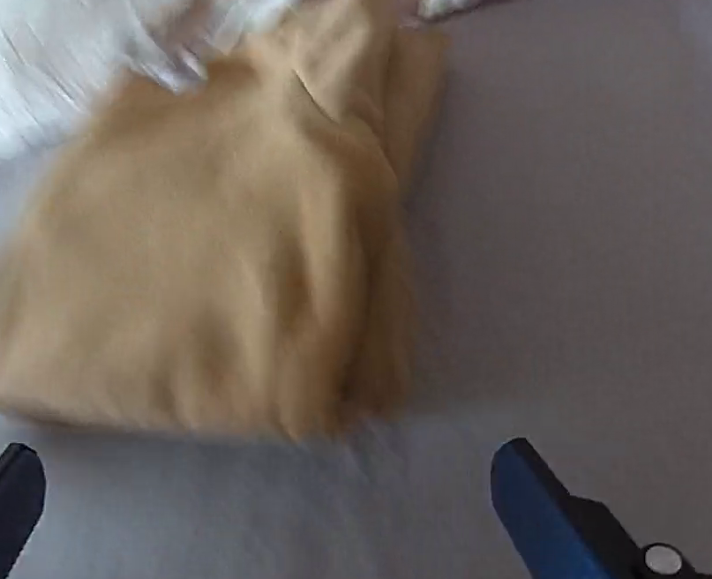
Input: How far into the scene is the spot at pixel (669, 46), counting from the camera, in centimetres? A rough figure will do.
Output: 22cm
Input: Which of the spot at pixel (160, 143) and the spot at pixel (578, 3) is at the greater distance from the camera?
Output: the spot at pixel (578, 3)
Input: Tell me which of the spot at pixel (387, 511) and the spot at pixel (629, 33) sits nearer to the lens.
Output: the spot at pixel (387, 511)
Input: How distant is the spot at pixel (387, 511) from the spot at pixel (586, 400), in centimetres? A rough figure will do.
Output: 6cm
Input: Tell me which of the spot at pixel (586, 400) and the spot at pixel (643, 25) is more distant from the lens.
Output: the spot at pixel (643, 25)
